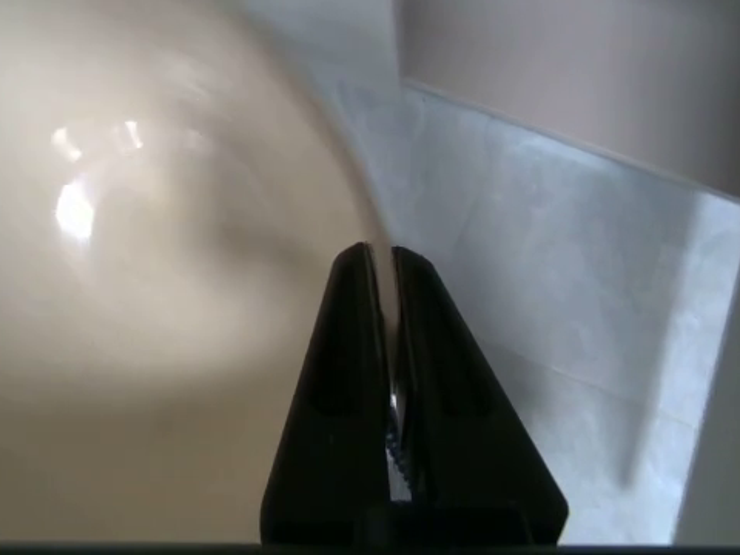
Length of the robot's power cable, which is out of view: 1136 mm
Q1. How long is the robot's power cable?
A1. The power cable is 1136 mm long.

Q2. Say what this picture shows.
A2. A black two-fingered gripper is at the edge of a glossy beige bowl, next to a pale, marbled grey surface.

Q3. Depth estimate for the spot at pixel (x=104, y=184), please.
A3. 158 mm

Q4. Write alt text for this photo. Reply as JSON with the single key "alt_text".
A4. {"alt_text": "Close-up of two black gripper fingers at the rim of a shiny cream-coloured bowl, with a pale grey surface beside it."}

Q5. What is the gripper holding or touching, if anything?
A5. The gripper has the rim of a cream-coloured bowl between its fingers.

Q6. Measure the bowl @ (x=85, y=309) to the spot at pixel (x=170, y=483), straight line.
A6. 64 mm

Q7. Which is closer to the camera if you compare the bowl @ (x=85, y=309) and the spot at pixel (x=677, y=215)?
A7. the bowl @ (x=85, y=309)

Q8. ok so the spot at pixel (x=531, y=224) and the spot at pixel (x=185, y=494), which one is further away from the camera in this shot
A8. the spot at pixel (x=531, y=224)

